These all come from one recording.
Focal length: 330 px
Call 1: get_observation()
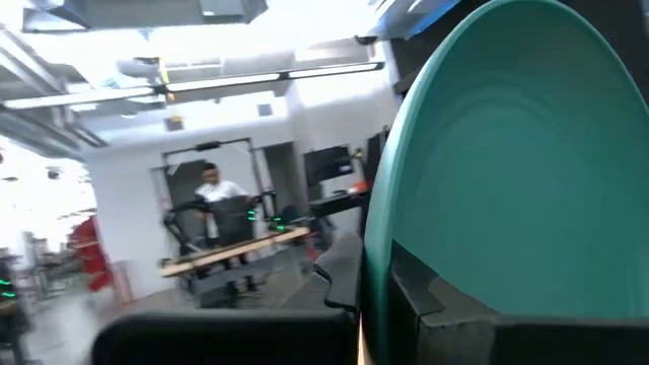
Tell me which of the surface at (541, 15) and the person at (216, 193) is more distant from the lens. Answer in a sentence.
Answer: The person at (216, 193) is further.
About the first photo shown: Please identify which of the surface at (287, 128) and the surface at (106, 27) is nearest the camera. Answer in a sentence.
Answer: The surface at (106, 27) is closer to the camera.
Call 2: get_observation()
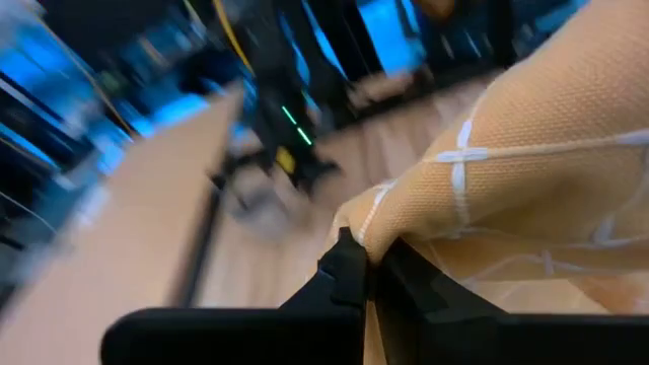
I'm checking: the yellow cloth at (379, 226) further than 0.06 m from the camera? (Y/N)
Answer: Y.
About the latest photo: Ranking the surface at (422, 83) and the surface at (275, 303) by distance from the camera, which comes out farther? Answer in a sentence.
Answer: The more distant is the surface at (422, 83).
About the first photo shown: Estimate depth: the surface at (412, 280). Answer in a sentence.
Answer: It's about 0.07 m away.
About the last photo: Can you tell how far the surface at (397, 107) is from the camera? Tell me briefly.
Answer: 0.75 m, roughly.
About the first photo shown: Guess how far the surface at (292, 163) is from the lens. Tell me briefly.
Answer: Estimated at 4.74 m.
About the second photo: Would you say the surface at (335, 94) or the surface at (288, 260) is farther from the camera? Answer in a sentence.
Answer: It's the surface at (335, 94).
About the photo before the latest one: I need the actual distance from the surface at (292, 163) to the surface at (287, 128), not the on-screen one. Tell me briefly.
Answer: Just about 0.56 m.
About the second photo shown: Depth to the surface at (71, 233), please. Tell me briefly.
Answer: Around 1.13 m.
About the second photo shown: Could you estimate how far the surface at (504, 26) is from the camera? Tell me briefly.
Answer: Depth: 0.64 m.
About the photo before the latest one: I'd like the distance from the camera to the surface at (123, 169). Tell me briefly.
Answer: About 4.66 m from the camera.
